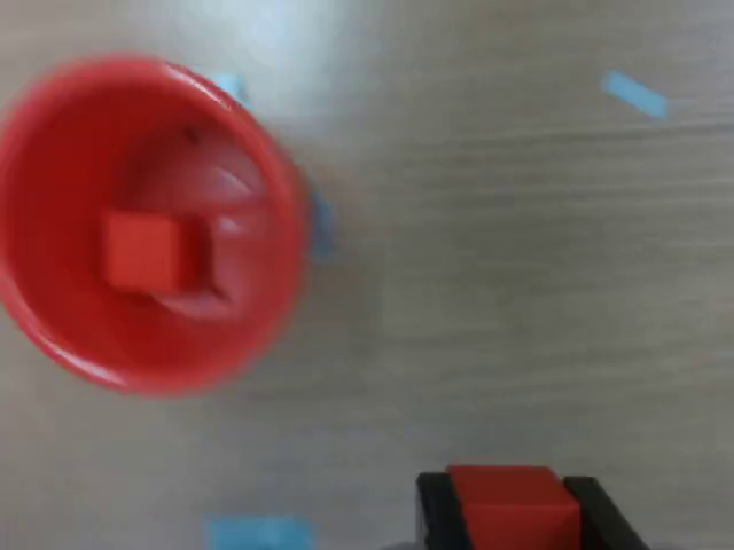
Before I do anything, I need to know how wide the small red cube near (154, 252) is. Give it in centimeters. 3.7 cm
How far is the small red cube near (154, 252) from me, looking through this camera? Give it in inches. 9.8 in
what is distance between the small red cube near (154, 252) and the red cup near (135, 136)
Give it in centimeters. 4.2 cm
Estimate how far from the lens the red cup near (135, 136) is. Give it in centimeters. 25.2 cm
